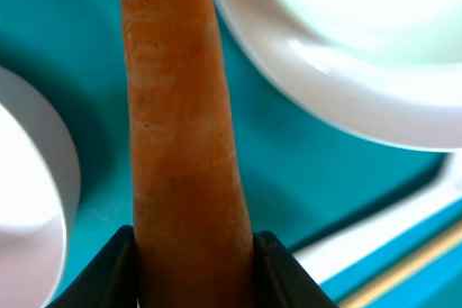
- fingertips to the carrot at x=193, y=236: 0.7 inches
